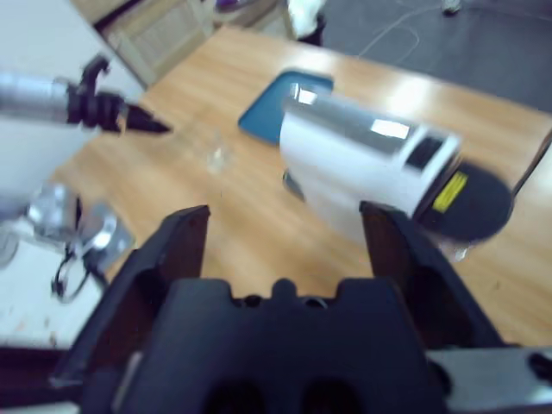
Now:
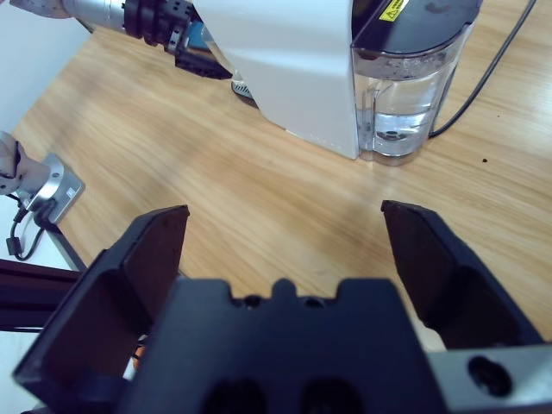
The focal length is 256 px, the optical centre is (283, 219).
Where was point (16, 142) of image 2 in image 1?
[77, 199]
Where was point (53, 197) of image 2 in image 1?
[105, 248]
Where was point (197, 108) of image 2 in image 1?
[248, 189]
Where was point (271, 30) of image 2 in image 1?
[345, 190]
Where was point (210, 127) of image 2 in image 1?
[259, 209]
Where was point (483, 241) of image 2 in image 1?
hidden
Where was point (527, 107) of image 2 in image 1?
[530, 249]
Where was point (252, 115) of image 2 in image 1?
[297, 206]
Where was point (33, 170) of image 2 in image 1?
[90, 222]
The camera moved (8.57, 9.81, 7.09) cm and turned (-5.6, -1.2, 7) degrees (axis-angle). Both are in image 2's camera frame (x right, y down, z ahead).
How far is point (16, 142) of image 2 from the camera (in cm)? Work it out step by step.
In image 1: (77, 199)
Lens distortion: too large to triangulate
Depth: about 47.6 cm
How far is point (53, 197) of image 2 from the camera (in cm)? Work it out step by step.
In image 1: (105, 248)
Lens distortion: small
Corrected for the turn = (105, 248) rotated by (5.6, 1.2, -7) degrees = (118, 243)
Disparity in x = 118 - 53 = 65 px
Pixels from centre = 118 - 283 = -165 px
Depth = (focal length * move right - pixels from centre * move ahead) / disparity = (256 * 8.57 - (-165) * 7.09) / 65 = (2193.92 - (-1169.85)) / 65 = 3363.77 / 65 = 51.8 cm
